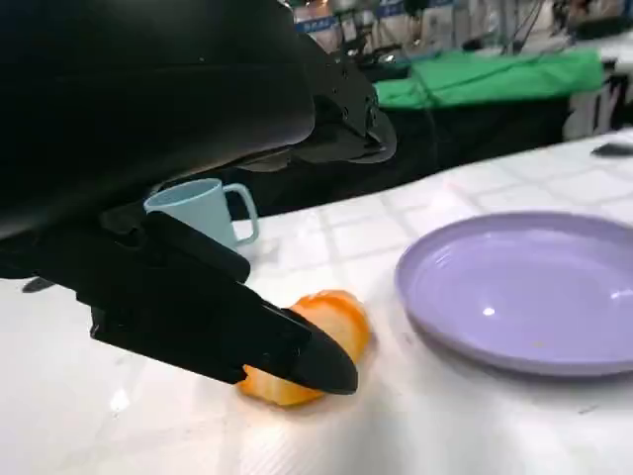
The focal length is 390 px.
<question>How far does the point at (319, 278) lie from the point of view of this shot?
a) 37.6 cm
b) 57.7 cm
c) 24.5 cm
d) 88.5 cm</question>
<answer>a)</answer>
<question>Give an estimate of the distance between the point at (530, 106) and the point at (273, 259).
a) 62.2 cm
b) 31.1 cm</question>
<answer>a)</answer>
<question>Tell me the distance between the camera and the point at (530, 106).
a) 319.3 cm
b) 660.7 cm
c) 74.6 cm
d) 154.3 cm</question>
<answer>c)</answer>
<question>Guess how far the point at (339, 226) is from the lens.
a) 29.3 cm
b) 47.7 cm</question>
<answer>b)</answer>
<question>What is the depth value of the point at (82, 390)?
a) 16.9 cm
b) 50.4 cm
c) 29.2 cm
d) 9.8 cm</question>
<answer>c)</answer>
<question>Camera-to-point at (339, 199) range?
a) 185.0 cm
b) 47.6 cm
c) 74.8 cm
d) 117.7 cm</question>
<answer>c)</answer>
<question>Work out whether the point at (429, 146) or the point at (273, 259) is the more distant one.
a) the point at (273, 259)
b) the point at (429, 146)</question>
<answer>b)</answer>
